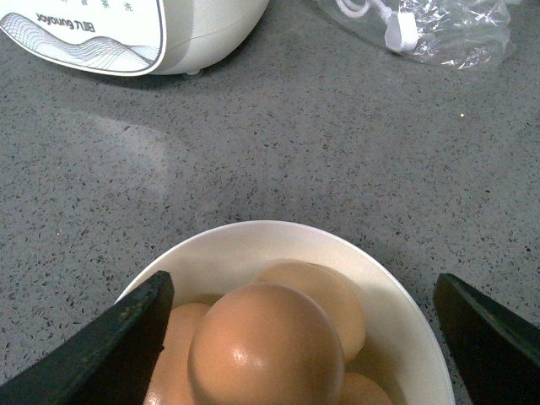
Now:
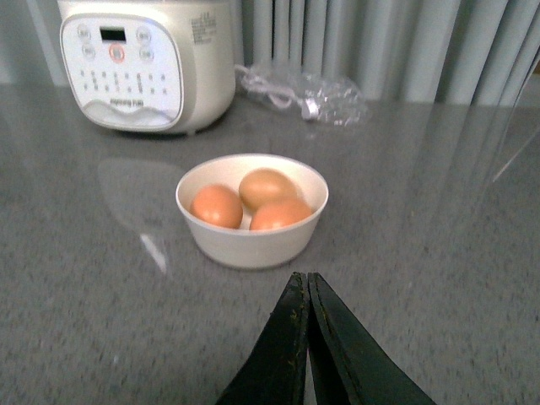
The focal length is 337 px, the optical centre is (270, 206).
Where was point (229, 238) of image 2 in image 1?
out of view
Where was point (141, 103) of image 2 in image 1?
[90, 27]
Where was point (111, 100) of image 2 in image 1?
[40, 17]
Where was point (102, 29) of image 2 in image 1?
out of view
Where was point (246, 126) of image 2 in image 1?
[288, 58]
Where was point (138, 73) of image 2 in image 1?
out of view
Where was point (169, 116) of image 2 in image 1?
[143, 55]
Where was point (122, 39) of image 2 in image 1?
out of view
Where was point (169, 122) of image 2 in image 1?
[145, 66]
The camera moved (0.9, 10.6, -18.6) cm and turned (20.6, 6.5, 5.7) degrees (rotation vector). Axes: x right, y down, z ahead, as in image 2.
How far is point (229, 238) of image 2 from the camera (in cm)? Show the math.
Same point in image 1: out of view, so can't triangulate
Depth by eye: about 22.4 cm
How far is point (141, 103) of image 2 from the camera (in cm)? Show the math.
Same point in image 1: (90, 27)
Lens distortion: small
Corrected for the turn = (90, 27) rotated by (-20.6, -6.5, -5.7) degrees = (50, 175)
Shift in x = 50 - 141 = -91 px
Pixels from centre = 50 - 270 = -220 px
Depth = (focal length * move right - pixels from centre * move ahead) / shift = (337 * 0.9 - (-220) * (-18.6)) / (-91) = (303.3 - 4092) / (-91) = -3788.7 / (-91) = 41.6 cm
